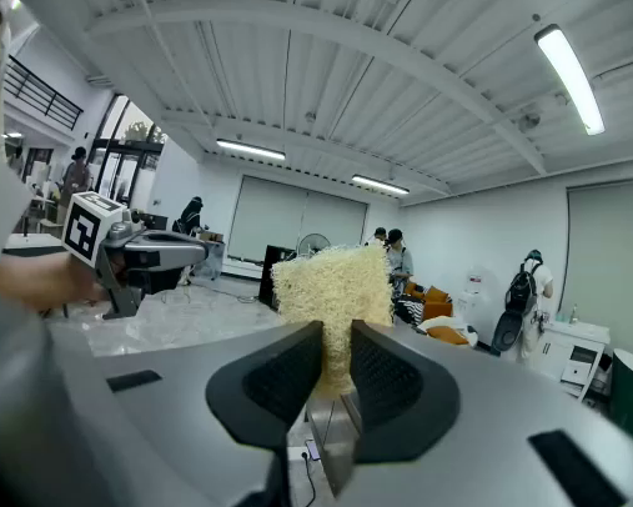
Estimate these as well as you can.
the spot at pixel (x=210, y=115) depth (from camera): 2.39m.
the spot at pixel (x=443, y=137) depth from viewpoint: 1.84m.
the spot at pixel (x=485, y=88) depth beyond the spot at pixel (x=315, y=265): 0.77m.
